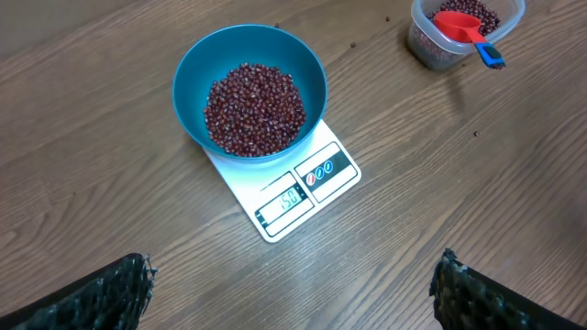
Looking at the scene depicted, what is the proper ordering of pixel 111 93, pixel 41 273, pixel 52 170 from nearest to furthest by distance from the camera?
pixel 41 273
pixel 52 170
pixel 111 93

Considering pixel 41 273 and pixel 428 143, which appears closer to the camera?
pixel 41 273

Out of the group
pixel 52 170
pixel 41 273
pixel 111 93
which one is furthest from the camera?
pixel 111 93

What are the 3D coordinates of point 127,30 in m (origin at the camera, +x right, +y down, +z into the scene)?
(-0.258, -0.210, 0.457)

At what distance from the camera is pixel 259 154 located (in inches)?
14.03

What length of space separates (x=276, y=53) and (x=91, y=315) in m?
0.35

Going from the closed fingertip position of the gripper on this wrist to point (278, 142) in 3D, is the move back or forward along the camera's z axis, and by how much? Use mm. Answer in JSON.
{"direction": "forward", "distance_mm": 268}

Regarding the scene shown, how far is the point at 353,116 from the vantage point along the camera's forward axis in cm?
43.5

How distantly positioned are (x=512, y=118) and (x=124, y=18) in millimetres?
622

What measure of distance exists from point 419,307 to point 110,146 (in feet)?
1.47

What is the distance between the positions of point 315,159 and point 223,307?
0.693ft

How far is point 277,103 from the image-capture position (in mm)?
372

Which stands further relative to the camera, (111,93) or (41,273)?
(111,93)

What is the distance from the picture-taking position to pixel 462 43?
395 millimetres

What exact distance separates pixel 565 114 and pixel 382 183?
0.33 metres

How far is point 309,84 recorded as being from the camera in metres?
0.37

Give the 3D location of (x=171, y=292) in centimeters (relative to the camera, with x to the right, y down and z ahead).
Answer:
(-14.5, 14.9, 34.7)

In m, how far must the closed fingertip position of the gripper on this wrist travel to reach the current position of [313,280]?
0.29

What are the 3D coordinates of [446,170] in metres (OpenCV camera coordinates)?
(0.214, 0.005, 0.419)

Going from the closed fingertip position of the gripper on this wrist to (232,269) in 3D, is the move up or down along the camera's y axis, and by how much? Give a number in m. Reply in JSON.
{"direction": "down", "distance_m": 0.092}

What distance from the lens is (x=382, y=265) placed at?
374mm

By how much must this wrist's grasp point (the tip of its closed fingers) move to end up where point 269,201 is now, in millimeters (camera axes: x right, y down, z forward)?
(-31, 10, 275)

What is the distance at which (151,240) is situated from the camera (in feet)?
1.20

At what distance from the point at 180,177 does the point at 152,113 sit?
0.10 meters

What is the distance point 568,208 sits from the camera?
0.41m

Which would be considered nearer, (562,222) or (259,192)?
(259,192)

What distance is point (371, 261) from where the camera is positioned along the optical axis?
0.37 metres
